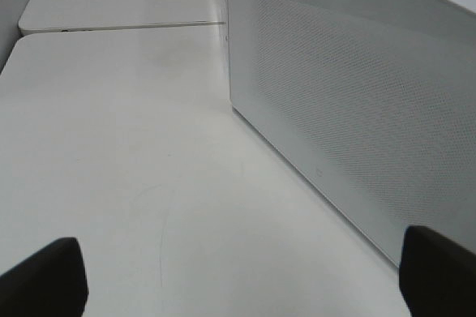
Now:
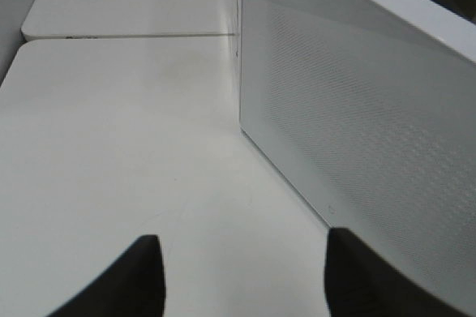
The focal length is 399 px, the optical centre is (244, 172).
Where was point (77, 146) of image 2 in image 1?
[73, 128]
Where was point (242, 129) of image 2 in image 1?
[233, 106]
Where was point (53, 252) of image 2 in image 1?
[52, 225]
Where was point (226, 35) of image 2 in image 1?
[216, 23]
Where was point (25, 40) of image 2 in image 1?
[22, 34]
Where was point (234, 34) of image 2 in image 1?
[224, 22]
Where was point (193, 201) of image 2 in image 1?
[187, 175]
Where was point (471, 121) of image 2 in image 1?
[439, 57]
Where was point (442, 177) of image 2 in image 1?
[417, 120]
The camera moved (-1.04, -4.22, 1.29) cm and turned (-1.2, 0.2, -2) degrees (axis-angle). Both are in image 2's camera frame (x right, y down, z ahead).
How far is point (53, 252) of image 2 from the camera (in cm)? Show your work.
Match in image 1: (52, 225)
Lens distortion: small
Without the rotation = (52, 225) rotated by (1.2, -0.2, 2) degrees = (49, 210)
Shift in y = 210 - 252 = -42 px
Pixels from centre = 210 - 172 = 38 px
Depth = (focal length * move down - pixels from centre * move ahead) / shift = (399 * (-4.22) - 38 * 1.29) / (-42) = (-1683.78 - 49.02) / (-42) = -1732.8 / (-42) = 41.3 cm
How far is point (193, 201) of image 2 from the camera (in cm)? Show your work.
Match in image 1: (187, 175)
Lens distortion: small
Without the rotation = (187, 175) rotated by (1.2, -0.2, 2) degrees = (186, 165)
Shift in y = 165 - 201 = -36 px
Pixels from centre = 165 - 172 = -7 px
Depth = (focal length * move down - pixels from centre * move ahead) / shift = (399 * (-4.22) - (-7) * 1.29) / (-36) = (-1683.78 - (-9.03)) / (-36) = -1674.75 / (-36) = 46.5 cm
